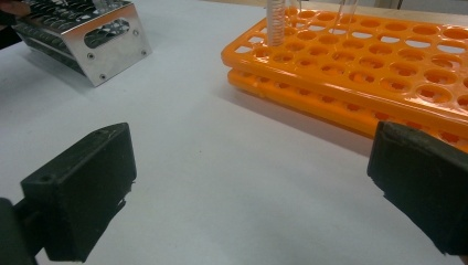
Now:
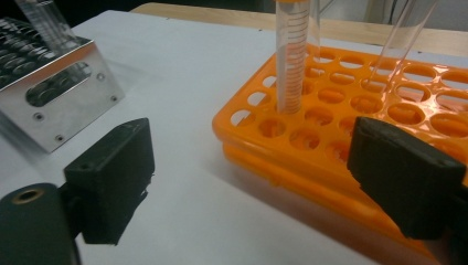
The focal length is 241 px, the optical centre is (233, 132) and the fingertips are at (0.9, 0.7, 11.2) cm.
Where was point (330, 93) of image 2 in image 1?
[305, 35]
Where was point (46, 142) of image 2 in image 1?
[94, 78]
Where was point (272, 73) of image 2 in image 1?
[264, 26]
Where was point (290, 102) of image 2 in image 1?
[276, 38]
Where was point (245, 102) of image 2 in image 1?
[246, 41]
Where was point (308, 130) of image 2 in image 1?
[286, 53]
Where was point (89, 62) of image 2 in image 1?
[129, 19]
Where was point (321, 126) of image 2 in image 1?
[296, 51]
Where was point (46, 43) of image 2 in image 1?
[96, 4]
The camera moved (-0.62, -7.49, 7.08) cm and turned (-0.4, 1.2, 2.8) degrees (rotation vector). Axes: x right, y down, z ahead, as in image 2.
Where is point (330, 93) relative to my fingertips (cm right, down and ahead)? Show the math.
Same point in image 1: (305, 35)
Lens distortion: small
Corrected for the turn = (305, 35) rotated by (0.4, -1.2, -2.8) degrees = (295, 30)
Disparity in y = 30 - 93 = -63 px
Pixels from centre = 30 - 132 = -102 px
Depth = (focal length * move down - pixels from centre * move ahead) / disparity = (241 * (-7.49) - (-102) * 7.08) / (-63) = (-1805.09 - (-722.16)) / (-63) = -1082.93 / (-63) = 17.2 cm
Right of the camera = (x - centre x) * depth / focal length = (330 - 233) * 17.2 / 241 = 6.9 cm
Down from the camera = (y - centre y) * depth / focal length = (93 - 132) * 17.2 / 241 = -2.8 cm
Offset = (right, down, depth) - fingertips = (6.9, -2.8, 17.2) - (0.9, 0.7, 11.2) = (6.0, -3.5, 6.0) cm
Is that point where the fingertips would close? no
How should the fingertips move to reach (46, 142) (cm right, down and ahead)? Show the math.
Same point in image 1: (94, 78)
Lens distortion: small
Corrected for the turn = (94, 78) rotated by (0.4, -1.2, -2.8) degrees = (84, 83)
Disparity in y = 83 - 142 = -59 px
Pixels from centre = 83 - 132 = -49 px
Depth = (focal length * move down - pixels from centre * move ahead) / disparity = (241 * (-7.49) - (-49) * 7.08) / (-59) = (-1805.09 - (-346.92)) / (-59) = -1458.17 / (-59) = 24.7 cm
Right of the camera ≈ -19.4 cm
Down from the camera ≈ 1.1 cm
Offset = (right, down, depth) - fingertips = (-19.4, 1.1, 24.7) - (0.9, 0.7, 11.2) = (-20.3, 0.4, 13.5) cm
Is that point where the fingertips would close? no
